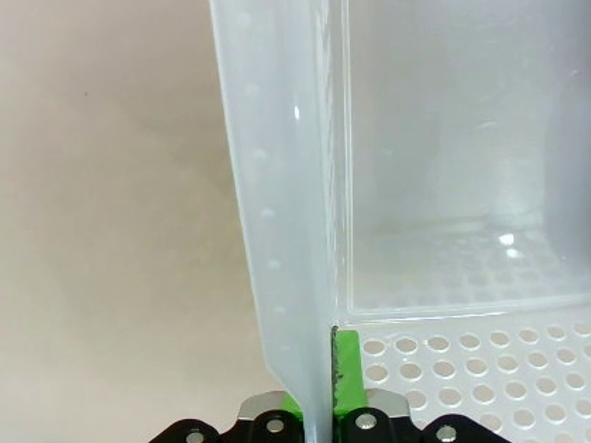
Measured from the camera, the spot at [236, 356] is 228 mm away.
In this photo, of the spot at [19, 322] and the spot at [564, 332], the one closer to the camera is the spot at [564, 332].
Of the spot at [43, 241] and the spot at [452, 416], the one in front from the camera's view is the spot at [452, 416].
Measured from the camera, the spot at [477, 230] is 180 mm away.
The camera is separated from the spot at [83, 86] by 165 mm.
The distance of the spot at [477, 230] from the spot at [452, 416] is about 96 mm.
